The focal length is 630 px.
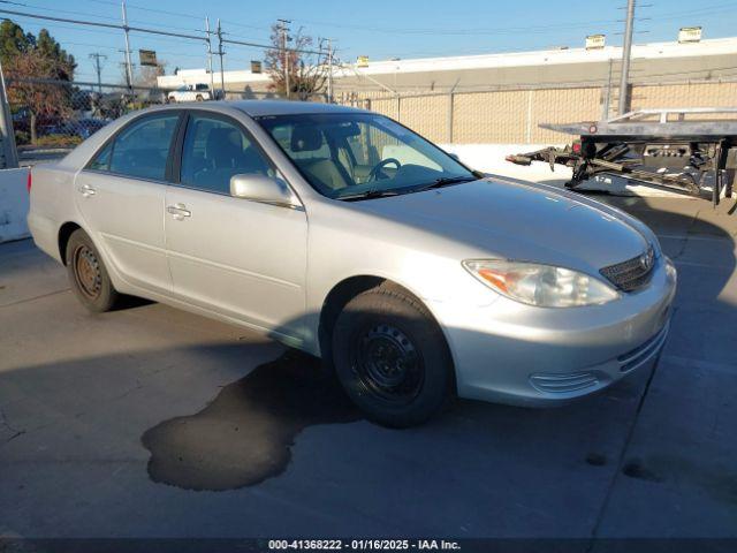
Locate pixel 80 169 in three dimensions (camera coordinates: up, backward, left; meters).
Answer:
(0.83, -4.93, 2.25)

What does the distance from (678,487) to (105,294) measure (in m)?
4.17

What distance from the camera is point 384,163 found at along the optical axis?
4168mm

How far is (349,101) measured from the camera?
1798 cm

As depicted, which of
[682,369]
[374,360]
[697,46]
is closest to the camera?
[374,360]

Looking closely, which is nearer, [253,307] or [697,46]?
[253,307]

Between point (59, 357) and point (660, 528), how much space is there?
12.4 feet

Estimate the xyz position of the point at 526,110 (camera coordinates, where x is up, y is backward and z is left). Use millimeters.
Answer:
(4205, -15969, -4001)

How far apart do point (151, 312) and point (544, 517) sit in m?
3.66

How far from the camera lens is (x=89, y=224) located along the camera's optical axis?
4.80 meters

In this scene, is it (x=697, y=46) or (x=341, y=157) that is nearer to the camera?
(x=341, y=157)

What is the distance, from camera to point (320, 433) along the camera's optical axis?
331cm

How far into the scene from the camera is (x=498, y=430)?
3361mm

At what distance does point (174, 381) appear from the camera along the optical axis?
3939mm

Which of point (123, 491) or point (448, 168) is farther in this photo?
point (448, 168)

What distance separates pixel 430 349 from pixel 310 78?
31.9 metres

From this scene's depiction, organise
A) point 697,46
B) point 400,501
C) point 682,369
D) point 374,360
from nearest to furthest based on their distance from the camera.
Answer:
point 400,501 → point 374,360 → point 682,369 → point 697,46

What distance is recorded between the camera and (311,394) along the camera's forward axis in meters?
3.75

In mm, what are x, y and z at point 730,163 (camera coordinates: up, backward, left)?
(1529, -8516, -4881)

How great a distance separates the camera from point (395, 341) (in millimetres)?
3189

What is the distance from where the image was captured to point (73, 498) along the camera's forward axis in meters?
2.79

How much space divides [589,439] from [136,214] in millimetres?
3226

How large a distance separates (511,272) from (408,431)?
1.04 m
